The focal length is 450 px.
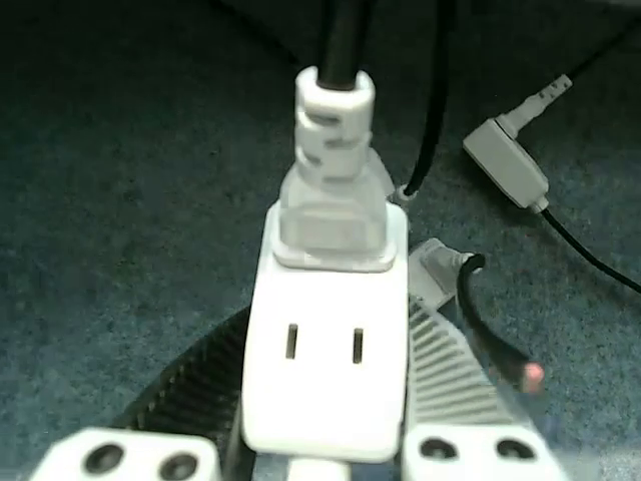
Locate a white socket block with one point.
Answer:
[323,372]

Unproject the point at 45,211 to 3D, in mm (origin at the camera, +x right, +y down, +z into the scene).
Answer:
(-137, -15, 226)

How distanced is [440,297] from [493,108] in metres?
0.125

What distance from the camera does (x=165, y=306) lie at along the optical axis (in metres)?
0.227

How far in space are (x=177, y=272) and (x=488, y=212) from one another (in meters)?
0.175

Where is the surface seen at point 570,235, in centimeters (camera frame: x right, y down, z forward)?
(14.2, -0.3, 25.9)

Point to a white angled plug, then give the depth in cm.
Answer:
(506, 165), 24.5 cm

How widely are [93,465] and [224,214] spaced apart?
0.582 ft

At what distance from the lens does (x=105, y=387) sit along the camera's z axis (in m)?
0.216

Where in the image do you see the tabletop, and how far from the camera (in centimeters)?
[121,200], 23.2 centimeters

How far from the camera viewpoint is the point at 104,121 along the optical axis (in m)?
0.238

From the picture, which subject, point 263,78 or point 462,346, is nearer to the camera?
point 462,346

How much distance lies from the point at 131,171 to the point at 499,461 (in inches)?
8.64

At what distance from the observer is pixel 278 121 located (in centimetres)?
25.2

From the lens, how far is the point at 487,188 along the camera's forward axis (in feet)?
0.865

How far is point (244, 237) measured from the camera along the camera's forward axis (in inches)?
9.39

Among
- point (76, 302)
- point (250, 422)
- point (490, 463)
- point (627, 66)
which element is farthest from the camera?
point (627, 66)

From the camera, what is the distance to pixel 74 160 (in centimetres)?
23.2

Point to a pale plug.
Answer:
(333, 205)

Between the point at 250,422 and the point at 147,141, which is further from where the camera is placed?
the point at 147,141

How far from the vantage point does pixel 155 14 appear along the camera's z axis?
0.251 meters
